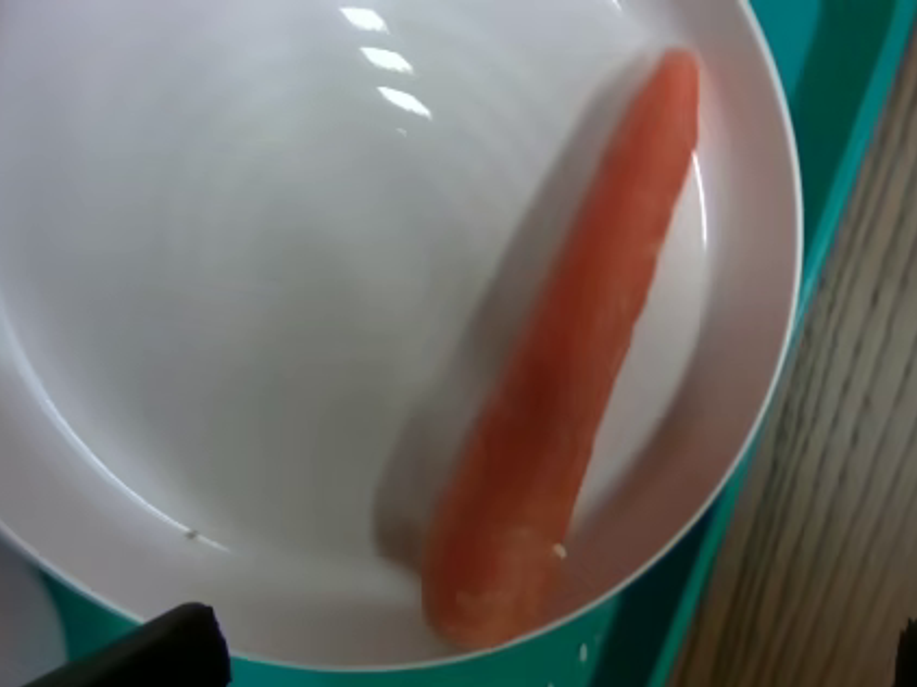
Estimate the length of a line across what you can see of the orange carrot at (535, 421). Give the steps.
True span ≈ 12.9 cm
Edge pixels: (462, 643), (652, 72)
Span in the image = √((652 − 462)² + (643 − 72)²) = 602 px
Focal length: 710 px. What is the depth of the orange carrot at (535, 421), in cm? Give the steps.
Depth = focal length × true span ÷ span in the image = 710 × 12.9 ÷ 602 = 15.2 cm
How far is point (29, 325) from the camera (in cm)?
14.7
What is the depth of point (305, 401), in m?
0.167
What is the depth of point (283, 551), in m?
0.177
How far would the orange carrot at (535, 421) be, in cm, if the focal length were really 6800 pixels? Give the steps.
Depth = focal length × true span ÷ span in the image = 6800 × 12.9 ÷ 602 = 145.7 cm
